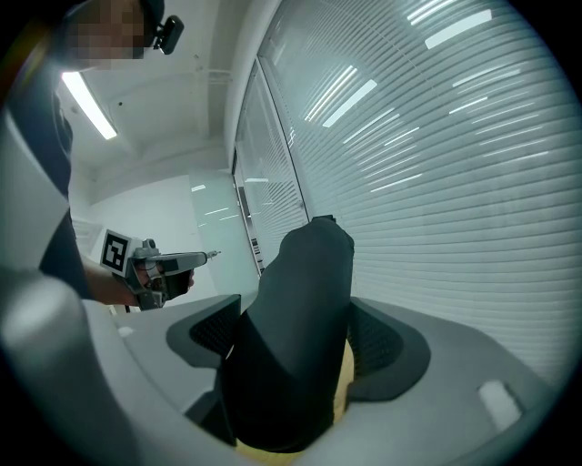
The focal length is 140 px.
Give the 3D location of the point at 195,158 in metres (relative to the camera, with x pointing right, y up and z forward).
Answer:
(-1.836, 1.371, 2.102)

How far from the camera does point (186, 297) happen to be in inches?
72.18

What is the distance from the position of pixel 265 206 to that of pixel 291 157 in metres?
0.554

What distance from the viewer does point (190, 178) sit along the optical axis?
1.921 metres

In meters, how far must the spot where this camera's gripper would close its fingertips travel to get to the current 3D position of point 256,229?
1.419

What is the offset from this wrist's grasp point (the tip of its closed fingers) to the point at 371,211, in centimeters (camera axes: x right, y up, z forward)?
(23.5, 10.9, 25.4)

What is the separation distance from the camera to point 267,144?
0.794m

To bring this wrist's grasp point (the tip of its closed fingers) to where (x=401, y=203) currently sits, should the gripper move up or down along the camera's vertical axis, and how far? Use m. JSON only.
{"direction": "up", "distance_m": 0.121}

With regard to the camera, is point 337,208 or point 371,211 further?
point 337,208

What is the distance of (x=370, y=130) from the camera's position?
0.285 m

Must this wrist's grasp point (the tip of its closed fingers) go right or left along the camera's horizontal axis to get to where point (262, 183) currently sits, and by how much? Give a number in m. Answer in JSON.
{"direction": "left", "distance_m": 0.226}

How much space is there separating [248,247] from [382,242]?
7.395 feet

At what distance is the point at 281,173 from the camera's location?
2.423 feet

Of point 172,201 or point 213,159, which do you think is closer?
point 172,201

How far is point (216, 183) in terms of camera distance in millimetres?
2142

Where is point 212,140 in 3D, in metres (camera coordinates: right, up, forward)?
(-1.622, 1.844, 2.262)

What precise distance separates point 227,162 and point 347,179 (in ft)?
8.874

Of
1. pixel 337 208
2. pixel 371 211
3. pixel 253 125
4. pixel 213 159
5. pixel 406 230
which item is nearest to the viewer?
pixel 406 230

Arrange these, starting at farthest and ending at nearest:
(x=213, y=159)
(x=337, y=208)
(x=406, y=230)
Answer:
(x=213, y=159), (x=337, y=208), (x=406, y=230)

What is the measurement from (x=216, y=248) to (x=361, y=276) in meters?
2.173

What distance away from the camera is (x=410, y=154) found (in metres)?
0.227

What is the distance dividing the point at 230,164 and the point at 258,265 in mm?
1828

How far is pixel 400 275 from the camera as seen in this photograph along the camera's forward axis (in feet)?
1.035

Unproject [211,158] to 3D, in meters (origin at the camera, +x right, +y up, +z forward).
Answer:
(-1.558, 1.399, 2.249)

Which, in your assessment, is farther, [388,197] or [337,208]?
[337,208]

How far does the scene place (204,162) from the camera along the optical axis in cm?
218.1

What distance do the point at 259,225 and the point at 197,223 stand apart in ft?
4.318
